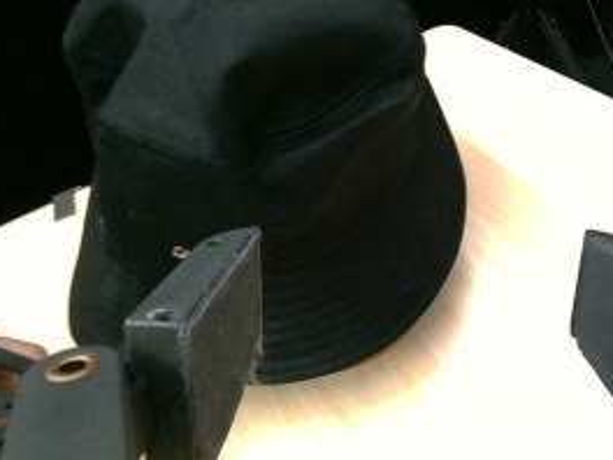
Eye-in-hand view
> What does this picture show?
A black bucket-style hat rests on a pale wooden-looking table, with the dark jaws of a gripper in the foreground.
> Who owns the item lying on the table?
The photo can't tell us.
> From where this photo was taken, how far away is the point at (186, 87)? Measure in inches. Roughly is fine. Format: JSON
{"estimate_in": 8}
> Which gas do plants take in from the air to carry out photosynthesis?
Plants take in carbon dioxide.
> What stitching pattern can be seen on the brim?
Curved, roughly parallel rows of stitching run along the brim.
